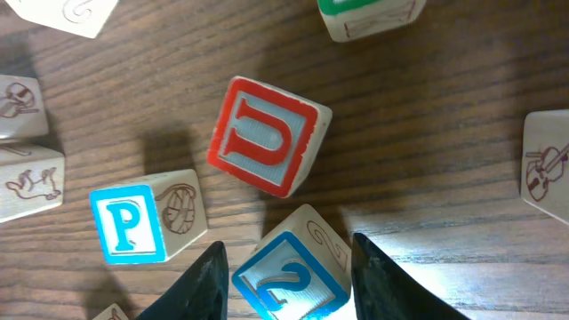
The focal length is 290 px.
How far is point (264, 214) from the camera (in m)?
0.124
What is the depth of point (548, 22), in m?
0.088
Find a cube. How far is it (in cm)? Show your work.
Position in the image: (32, 164)
Edges: (32, 145), (32, 213)
Apparent size = 213 − 145 = 68 px
Real size ≈ 3.4 cm
Distance from the camera = focal length × real size / apparent size = 290 × 3.4 / 68 = 14.5 cm
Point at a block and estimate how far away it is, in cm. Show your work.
Position in the image: (271, 127)
Edges: (249, 183), (284, 91)
Apparent size = √((284 − 249)² + (183 − 91)²) = 98 px
Real size ≈ 3.0 cm
Distance from the camera = focal length × real size / apparent size = 290 × 3.0 / 98 = 8.9 cm
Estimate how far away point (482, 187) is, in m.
0.099
